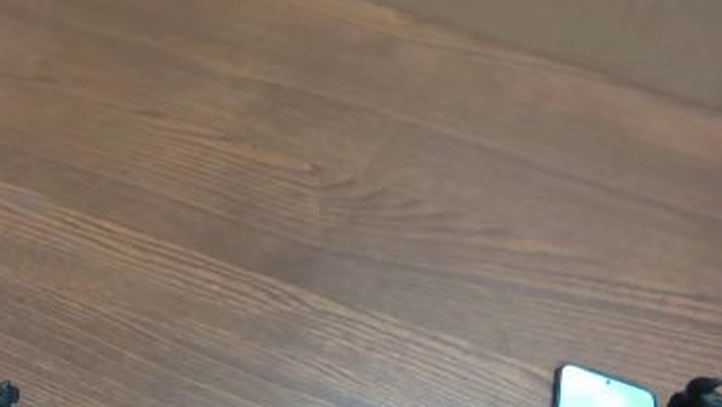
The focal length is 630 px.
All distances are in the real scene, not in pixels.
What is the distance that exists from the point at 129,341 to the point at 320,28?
389 millimetres

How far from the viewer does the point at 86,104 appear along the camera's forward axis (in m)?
0.561

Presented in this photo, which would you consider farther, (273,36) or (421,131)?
(273,36)

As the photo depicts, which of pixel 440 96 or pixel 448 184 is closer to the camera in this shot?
pixel 448 184

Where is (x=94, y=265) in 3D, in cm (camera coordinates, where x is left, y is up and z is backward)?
(20.6, -4.8, -47.4)

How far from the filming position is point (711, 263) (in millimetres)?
591

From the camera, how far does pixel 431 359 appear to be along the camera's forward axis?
1.590 ft

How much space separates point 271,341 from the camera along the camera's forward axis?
1.536 ft

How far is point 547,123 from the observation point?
25.86 inches

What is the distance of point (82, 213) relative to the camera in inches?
19.58

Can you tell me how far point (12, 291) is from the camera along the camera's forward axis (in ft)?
1.479

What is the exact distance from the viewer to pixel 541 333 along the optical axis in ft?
1.693

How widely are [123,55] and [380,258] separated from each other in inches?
12.62

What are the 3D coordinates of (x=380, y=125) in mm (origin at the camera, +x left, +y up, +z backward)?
(-18, 75, -613)

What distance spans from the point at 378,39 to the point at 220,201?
27.0 cm

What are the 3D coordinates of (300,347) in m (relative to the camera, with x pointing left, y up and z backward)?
(0.046, -0.107, -0.470)

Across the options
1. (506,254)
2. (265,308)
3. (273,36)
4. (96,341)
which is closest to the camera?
(96,341)

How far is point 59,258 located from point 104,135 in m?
0.126

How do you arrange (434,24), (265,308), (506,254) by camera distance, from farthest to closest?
(434,24), (506,254), (265,308)

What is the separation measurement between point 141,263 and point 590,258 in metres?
0.382

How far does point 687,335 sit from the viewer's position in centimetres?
54.1

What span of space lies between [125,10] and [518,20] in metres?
0.419
